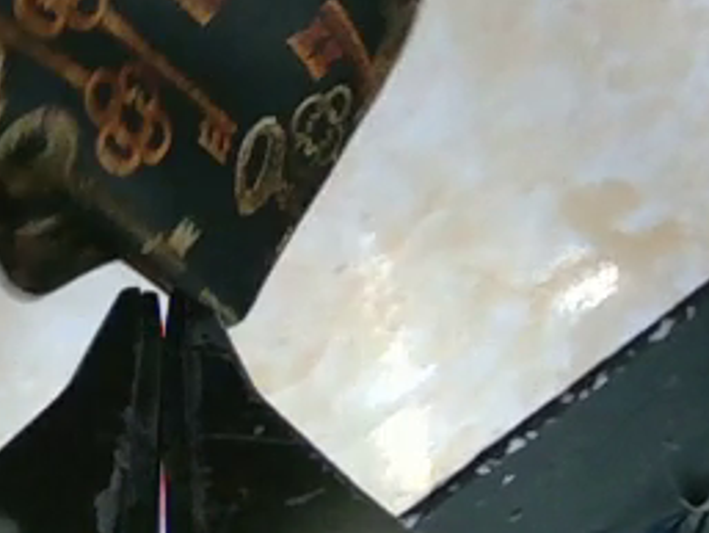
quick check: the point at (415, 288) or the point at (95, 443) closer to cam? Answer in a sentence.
The point at (95, 443) is nearer the lens.
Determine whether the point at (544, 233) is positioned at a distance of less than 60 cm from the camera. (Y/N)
Y
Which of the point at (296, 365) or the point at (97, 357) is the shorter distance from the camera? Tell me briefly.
Going with the point at (97, 357).
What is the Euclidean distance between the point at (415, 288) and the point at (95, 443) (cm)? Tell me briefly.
Somewhere around 15.2 cm.
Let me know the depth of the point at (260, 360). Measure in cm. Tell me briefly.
Somewhere near 21.9 cm.
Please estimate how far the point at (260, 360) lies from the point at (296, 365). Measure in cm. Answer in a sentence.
It comes to 1.0 cm.
